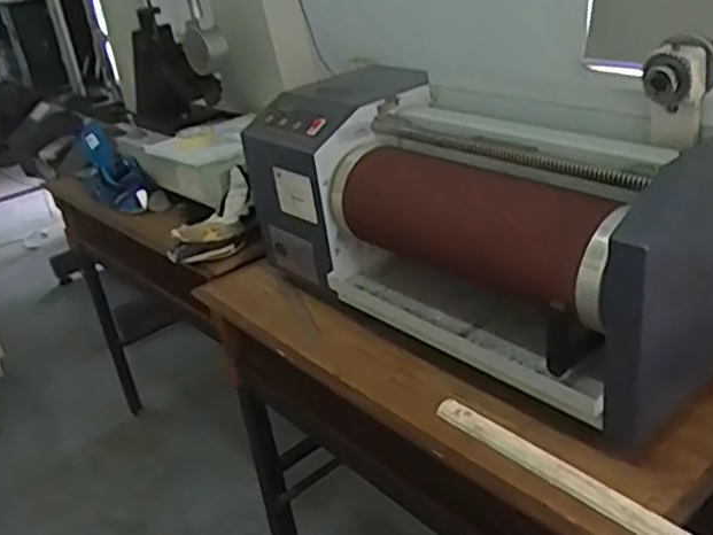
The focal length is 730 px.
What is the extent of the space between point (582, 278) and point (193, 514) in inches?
52.56

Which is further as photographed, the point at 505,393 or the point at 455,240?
the point at 455,240

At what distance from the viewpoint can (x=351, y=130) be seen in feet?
3.60

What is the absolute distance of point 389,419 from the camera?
94.6cm

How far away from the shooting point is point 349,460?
5.425 feet

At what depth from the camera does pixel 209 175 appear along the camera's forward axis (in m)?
1.58

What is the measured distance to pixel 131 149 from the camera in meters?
1.90

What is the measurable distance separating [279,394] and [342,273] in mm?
460

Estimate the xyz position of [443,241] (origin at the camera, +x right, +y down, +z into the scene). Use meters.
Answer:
(0.144, -0.043, 1.197)

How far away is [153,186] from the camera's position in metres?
1.75

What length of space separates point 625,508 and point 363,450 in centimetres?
124.8

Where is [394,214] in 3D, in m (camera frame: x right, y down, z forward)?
(0.060, -0.085, 1.151)

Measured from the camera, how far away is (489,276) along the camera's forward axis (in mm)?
1223

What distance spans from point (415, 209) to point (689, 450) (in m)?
0.54

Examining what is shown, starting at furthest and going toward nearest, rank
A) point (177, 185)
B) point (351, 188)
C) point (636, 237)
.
point (177, 185)
point (351, 188)
point (636, 237)

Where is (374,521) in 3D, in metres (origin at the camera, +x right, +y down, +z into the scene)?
(0.042, 0.586, 1.678)

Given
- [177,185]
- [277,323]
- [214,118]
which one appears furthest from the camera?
[214,118]

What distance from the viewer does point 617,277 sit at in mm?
722

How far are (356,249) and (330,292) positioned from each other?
79 mm

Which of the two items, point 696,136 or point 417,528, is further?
point 417,528

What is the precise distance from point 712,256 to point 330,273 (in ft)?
1.88

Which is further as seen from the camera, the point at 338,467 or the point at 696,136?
the point at 338,467

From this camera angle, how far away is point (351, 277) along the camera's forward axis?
45.82 inches
